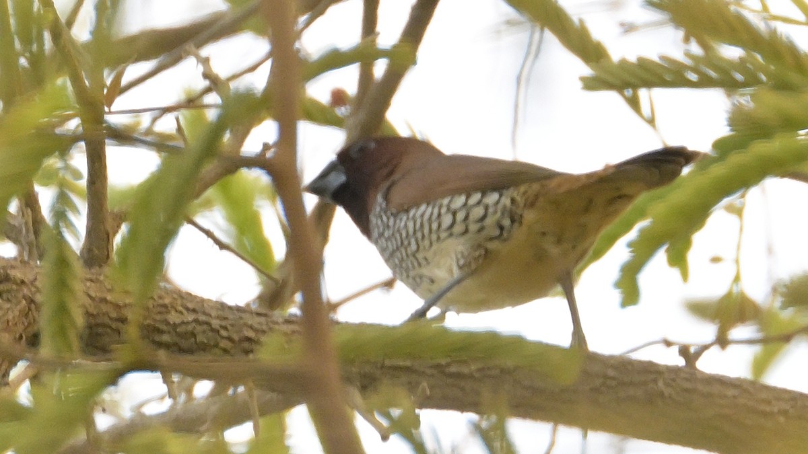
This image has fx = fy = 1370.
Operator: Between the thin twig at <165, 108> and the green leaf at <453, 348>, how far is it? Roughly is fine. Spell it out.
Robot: One hundred nine millimetres.
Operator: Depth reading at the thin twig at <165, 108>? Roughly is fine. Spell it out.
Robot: Three hundred eighty-two millimetres.
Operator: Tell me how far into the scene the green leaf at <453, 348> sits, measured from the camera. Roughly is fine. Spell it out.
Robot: Three hundred forty-two millimetres.
